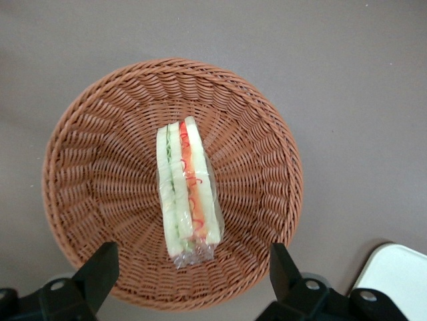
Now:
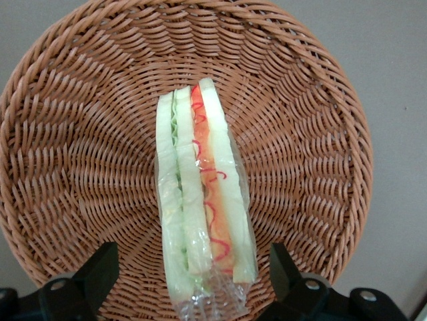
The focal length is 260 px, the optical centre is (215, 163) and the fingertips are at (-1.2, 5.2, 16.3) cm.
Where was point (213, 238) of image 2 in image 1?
[194, 219]
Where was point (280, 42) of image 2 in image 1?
[236, 94]
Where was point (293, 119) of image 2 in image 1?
[252, 141]
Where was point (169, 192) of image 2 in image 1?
[167, 192]
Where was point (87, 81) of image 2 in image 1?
[107, 119]
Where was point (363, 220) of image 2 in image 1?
[299, 210]
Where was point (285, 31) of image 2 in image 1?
[239, 87]
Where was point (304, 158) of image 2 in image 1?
[261, 168]
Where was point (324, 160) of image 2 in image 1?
[273, 169]
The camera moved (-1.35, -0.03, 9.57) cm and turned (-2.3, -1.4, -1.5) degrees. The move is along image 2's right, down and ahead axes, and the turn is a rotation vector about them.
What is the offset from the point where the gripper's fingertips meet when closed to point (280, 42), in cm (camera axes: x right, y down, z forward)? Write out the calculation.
Match in image 1: (236, 94)
Lens distortion: small
Corrected for the turn = (236, 94) rotated by (2.3, 1.4, 1.5) degrees = (245, 83)
Shift in y = 83 - 42 = 41 px
Pixels from centre = 83 - 163 = -80 px
Depth = (focal length · move down - pixels from centre · move ahead) / shift = (260 · (-0.03) - (-80) · 9.57) / 41 = (-7.8 - (-765.6)) / 41 = 757.8 / 41 = 18.5 cm
Right of the camera = (x - centre x) · depth / focal length = (280 - 215) · 18.5 / 260 = 4.6 cm
Down from the camera = (y - centre y) · depth / focal length = (42 - 163) · 18.5 / 260 = -8.6 cm
From the fingertips = (right, down, depth) - fingertips = (4.6, -8.6, 18.5) - (-1.2, 5.2, 16.3) = (5.8, -13.8, 2.2) cm
If I closed now, would that point be between the fingertips? no
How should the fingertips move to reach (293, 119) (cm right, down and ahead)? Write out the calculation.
Match in image 1: (252, 141)
Lens distortion: small
Corrected for the turn = (252, 141) rotated by (2.3, 1.4, 1.5) degrees = (259, 131)
Shift in x = 259 - 293 = -34 px
Pixels from centre = 259 - 215 = 44 px
Depth = (focal length · move right - pixels from centre · move ahead) / shift = (260 · (-1.35) - 44 · 9.57) / (-34) = (-351 - 421.08) / (-34) = -772.08 / (-34) = 22.7 cm
Right of the camera = (x - centre x) · depth / focal length = (293 - 215) · 22.7 / 260 = 6.8 cm
Down from the camera = (y - centre y) · depth / focal length = (119 - 163) · 22.7 / 260 = -3.8 cm
From the fingertips = (right, down, depth) - fingertips = (6.8, -3.8, 22.7) - (-1.2, 5.2, 16.3) = (8.0, -9.0, 6.4) cm
If I closed now, would that point be between the fingertips? no
